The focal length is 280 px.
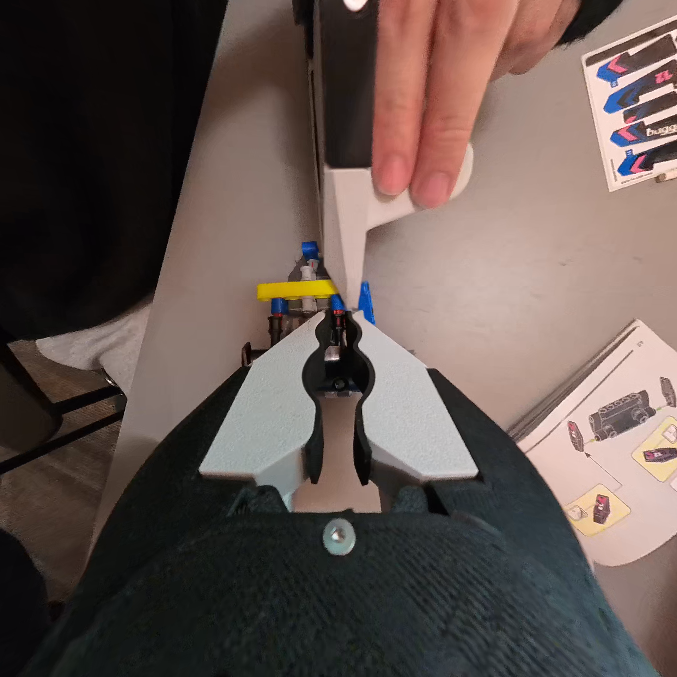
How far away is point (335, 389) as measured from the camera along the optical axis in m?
0.14

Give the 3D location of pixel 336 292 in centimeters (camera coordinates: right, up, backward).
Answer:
(-0.1, 2.3, -14.4)

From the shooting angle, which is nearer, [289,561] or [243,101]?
[289,561]

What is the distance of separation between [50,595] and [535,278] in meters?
2.32

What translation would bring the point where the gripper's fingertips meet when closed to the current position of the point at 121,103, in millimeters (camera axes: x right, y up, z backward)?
(-136, 133, -26)

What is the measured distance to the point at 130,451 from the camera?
25.5cm

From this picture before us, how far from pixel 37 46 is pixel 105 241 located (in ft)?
0.37

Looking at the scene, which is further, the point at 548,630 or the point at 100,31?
the point at 100,31

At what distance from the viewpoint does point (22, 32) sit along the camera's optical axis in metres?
0.14

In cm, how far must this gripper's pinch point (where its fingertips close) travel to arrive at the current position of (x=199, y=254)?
13.7

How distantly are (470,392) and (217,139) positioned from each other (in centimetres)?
25.7

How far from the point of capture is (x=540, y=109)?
0.567ft

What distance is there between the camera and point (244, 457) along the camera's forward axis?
2.63 inches

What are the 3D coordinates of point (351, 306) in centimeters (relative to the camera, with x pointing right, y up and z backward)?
(0.7, 1.6, -14.2)

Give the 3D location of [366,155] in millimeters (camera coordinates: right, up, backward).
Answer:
(9, 60, -94)

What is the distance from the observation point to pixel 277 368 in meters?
0.09

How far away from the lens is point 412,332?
0.667 ft

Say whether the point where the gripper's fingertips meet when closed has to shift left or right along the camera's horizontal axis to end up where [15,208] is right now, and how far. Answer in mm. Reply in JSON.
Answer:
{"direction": "left", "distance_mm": 203}

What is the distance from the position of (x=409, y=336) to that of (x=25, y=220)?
0.878 feet

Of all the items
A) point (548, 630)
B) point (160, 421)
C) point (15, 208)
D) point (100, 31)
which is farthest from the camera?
point (160, 421)

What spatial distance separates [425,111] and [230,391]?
0.361ft

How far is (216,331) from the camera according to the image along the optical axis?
0.23m

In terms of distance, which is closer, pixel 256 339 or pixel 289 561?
pixel 289 561

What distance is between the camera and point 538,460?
0.19 meters

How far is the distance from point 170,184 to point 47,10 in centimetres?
9.2

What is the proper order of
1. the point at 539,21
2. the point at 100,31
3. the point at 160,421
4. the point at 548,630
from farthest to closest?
the point at 160,421, the point at 100,31, the point at 539,21, the point at 548,630

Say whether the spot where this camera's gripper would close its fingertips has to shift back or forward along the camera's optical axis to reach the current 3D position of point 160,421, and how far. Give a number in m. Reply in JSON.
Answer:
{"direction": "forward", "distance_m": 0.093}
